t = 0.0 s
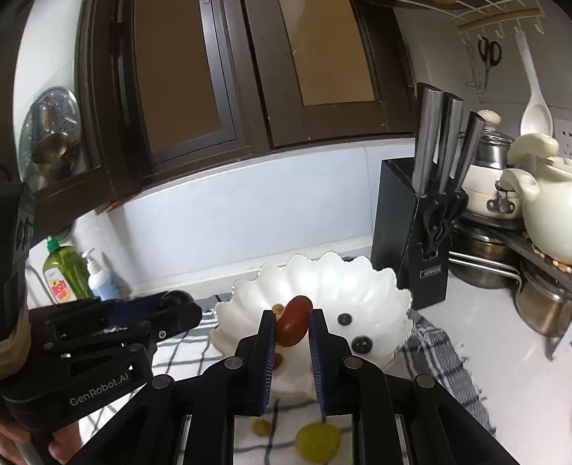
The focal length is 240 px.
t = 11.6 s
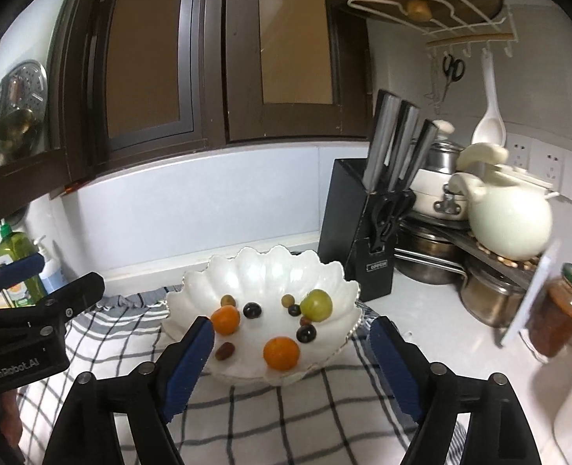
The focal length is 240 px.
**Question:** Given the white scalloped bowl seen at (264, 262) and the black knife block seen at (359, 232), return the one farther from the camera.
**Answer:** That would be the white scalloped bowl.

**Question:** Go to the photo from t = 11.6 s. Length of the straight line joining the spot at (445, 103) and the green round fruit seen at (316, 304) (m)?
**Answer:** About 0.482 metres.

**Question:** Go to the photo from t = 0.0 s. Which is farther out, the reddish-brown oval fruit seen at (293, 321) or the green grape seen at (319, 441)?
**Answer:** The green grape is the farther one.

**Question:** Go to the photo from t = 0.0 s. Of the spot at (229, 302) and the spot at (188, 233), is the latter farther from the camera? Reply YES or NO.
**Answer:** YES

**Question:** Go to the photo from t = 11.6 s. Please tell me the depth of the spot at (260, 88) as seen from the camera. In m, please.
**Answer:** 0.448 metres, roughly.

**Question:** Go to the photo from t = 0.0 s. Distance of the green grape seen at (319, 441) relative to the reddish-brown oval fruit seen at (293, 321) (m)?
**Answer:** I get 0.157 metres.

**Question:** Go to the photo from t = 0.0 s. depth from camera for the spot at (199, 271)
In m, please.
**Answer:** 0.494 metres, roughly.

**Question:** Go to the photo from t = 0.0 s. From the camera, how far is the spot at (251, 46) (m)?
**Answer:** Roughly 0.396 metres.

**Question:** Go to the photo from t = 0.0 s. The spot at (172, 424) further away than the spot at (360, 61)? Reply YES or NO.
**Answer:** NO

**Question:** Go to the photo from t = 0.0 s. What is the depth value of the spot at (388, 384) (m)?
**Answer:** It's about 0.064 metres away.

